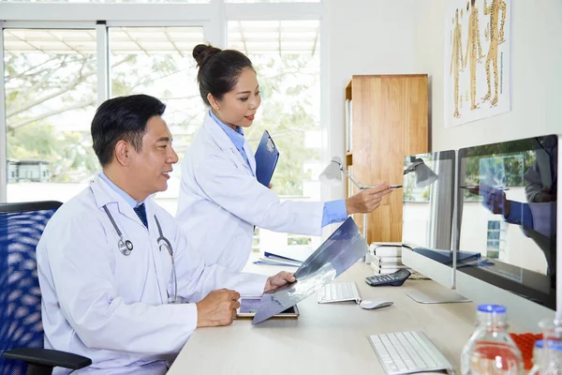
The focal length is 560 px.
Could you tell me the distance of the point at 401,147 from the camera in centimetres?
305

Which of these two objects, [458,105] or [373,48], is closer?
[458,105]

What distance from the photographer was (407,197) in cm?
193

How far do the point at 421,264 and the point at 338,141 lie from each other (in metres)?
2.15

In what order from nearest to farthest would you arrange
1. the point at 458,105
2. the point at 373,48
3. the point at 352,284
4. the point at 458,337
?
the point at 458,337, the point at 352,284, the point at 458,105, the point at 373,48

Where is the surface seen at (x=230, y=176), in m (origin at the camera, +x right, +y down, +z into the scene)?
(-0.17, -0.04, 1.92)

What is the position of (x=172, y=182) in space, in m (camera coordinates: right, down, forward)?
(-0.79, -0.04, 4.07)

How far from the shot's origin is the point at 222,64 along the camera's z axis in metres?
2.05

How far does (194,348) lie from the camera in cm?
121

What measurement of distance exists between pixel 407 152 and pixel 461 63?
0.62 meters

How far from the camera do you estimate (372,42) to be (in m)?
3.71

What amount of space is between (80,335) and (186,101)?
9.73ft

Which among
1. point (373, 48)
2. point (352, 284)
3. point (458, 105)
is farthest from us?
point (373, 48)

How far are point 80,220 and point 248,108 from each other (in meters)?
0.91

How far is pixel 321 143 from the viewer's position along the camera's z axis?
13.1ft

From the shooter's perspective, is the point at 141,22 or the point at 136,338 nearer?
the point at 136,338

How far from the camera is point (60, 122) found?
13.5 feet

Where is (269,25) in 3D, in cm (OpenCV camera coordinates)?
(-8, -117, 403)

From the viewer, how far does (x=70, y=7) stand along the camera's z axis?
3977mm

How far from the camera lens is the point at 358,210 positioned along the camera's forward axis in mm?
1797

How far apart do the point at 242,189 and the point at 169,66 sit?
244cm

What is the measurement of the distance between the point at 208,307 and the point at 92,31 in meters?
3.24

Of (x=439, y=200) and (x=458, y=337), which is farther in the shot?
(x=439, y=200)
